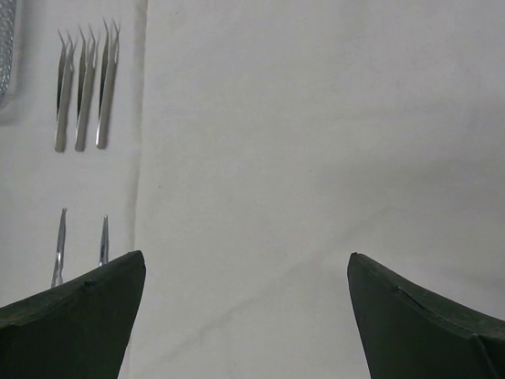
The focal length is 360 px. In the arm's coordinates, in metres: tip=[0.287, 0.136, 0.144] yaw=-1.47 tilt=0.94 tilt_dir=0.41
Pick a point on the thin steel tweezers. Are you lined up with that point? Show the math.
Thin steel tweezers: pixel (58, 269)
Spot straight below the gripper: (321, 242)
Offset right in the image ≈ -0.275 m
Offset up in the image ≈ -0.036 m
Image right, in the arm's axes = (cos(yaw), sin(yaw)) = (cos(-1.47), sin(-1.47)) = (0.101, -0.995)
Image up, in the arm's axes = (-sin(yaw), cos(yaw)) = (0.995, 0.101)
Move = offset right · image right + offset up · image up = -0.275 · (0.101, -0.995) + (-0.036) · (0.995, 0.101) = (-0.064, 0.270) m
Target = tip + move = (0.287, 0.136) + (-0.064, 0.270) = (0.223, 0.406) m
Distance to move = √((-0.064)² + 0.270²) = 0.277 m
Lined up (within 0.02 m)? 0.277 ≥ 0.02, so no
